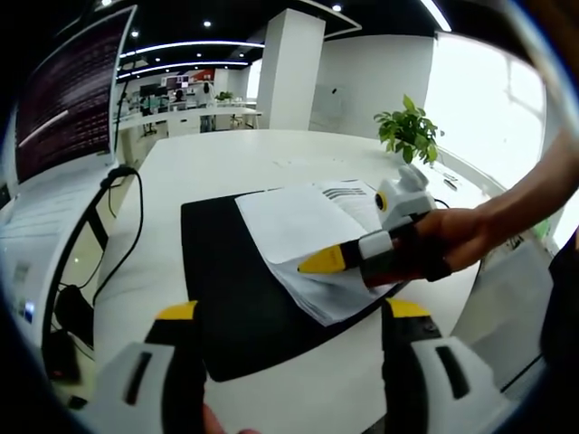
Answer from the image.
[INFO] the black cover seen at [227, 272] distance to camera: 23 centimetres
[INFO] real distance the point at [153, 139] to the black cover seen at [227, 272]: 498 centimetres
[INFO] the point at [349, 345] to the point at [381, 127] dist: 109 centimetres
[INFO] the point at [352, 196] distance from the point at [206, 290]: 37 centimetres
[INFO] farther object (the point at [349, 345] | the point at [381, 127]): The point at [381, 127]
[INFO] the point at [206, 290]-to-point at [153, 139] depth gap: 323 centimetres
